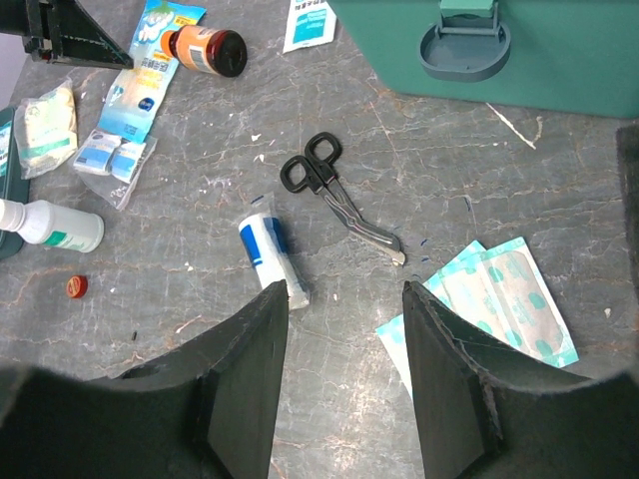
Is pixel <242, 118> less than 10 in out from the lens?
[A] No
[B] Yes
[A] No
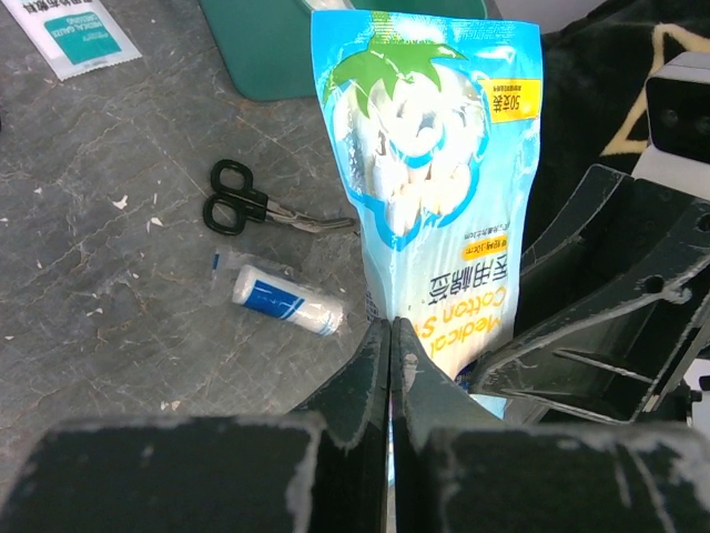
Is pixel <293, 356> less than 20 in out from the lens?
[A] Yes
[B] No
[A] Yes
